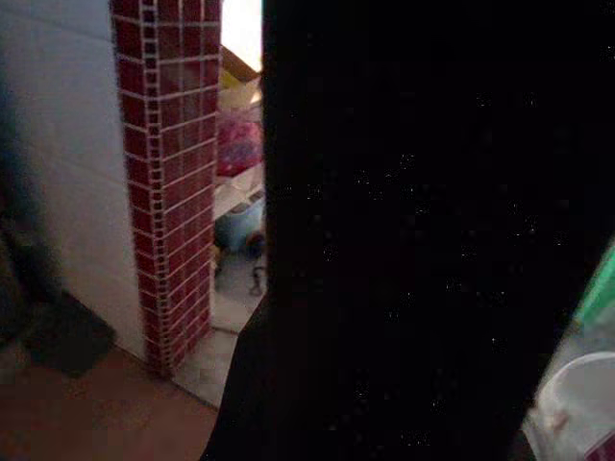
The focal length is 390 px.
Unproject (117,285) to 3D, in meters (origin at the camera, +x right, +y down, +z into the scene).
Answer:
(-0.402, 0.127, 0.822)

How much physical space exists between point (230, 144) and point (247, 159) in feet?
0.221

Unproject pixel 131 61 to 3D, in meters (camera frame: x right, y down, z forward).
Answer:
(-0.239, -0.222, 0.527)

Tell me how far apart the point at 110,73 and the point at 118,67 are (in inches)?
1.00

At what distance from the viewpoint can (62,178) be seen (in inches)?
28.79

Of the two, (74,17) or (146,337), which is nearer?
(74,17)

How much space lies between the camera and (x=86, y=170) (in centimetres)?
68.7

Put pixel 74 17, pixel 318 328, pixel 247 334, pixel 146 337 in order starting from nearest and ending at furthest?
1. pixel 318 328
2. pixel 247 334
3. pixel 74 17
4. pixel 146 337

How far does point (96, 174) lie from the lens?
679mm

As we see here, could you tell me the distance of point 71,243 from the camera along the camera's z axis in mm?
831

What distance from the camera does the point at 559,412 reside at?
931 millimetres

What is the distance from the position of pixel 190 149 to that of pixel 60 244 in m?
0.431

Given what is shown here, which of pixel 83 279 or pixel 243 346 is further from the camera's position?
pixel 83 279

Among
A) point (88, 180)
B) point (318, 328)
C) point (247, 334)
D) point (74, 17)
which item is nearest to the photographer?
point (318, 328)

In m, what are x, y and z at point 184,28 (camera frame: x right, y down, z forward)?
(-0.174, -0.280, 0.550)

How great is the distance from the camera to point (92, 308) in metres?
0.927

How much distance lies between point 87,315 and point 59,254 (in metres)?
0.162

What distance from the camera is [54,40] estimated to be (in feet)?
1.895

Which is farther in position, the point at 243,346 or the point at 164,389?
the point at 164,389

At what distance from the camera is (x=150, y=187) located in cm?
62.1

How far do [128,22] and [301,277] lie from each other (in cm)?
57.2

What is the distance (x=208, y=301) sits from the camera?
0.945 meters

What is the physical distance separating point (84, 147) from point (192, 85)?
0.735 feet
